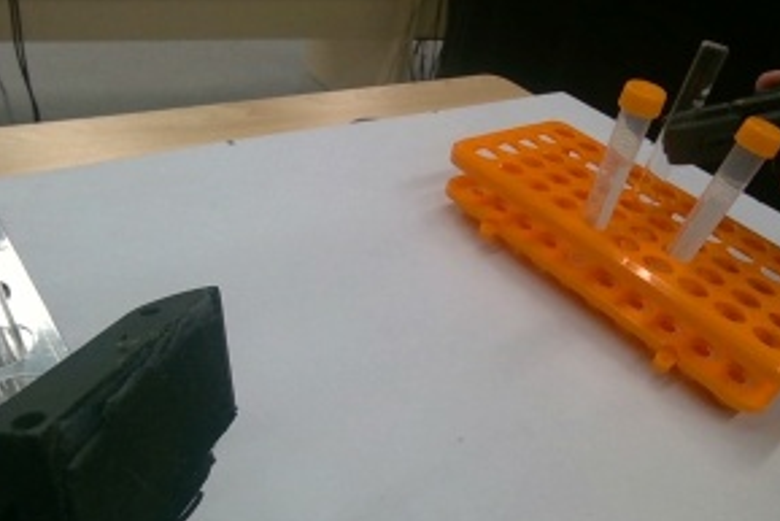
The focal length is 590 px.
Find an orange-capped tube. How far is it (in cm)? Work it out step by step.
Position in the image: (759, 139)
Edges: (686, 260), (769, 121)
Apparent size = √((769 - 686)² + (260 - 121)²) = 162 px
Real size ≈ 8.2 cm
Depth = focal length × real size / apparent size = 590 × 8.2 / 162 = 29.9 cm
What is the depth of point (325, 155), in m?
0.436
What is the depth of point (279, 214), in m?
0.367
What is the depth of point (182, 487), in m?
0.077
